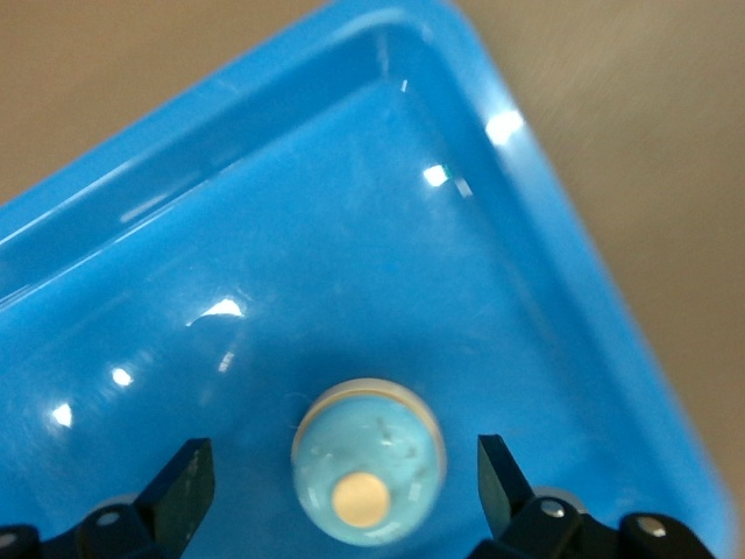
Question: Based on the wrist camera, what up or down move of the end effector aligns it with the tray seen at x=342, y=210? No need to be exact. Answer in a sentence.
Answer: The up/down offset of the tray seen at x=342, y=210 from the tool axis, in the gripper frame, is 9 centimetres up.

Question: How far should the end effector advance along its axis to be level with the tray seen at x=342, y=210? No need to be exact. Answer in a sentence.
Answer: The fingertips would draw even with the tray seen at x=342, y=210 after a forward move of 5 centimetres.

